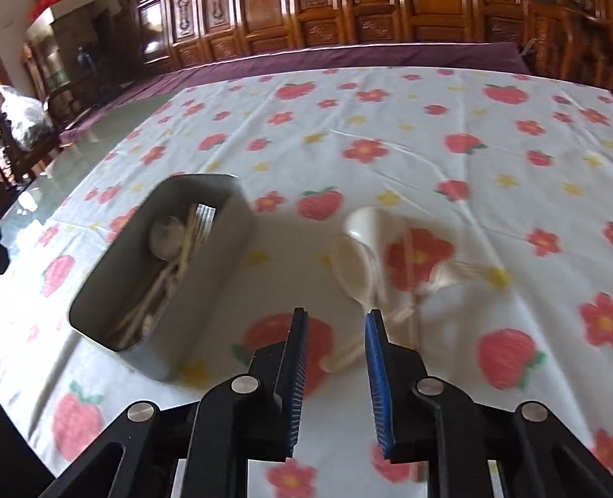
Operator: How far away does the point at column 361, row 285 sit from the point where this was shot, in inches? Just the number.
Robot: 11
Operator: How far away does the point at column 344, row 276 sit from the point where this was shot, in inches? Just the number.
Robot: 11
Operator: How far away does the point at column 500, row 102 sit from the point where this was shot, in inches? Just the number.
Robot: 17
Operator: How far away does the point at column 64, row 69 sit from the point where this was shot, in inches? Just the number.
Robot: 54
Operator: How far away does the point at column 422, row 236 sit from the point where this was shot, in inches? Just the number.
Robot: 12
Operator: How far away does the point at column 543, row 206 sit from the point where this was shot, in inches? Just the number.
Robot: 11
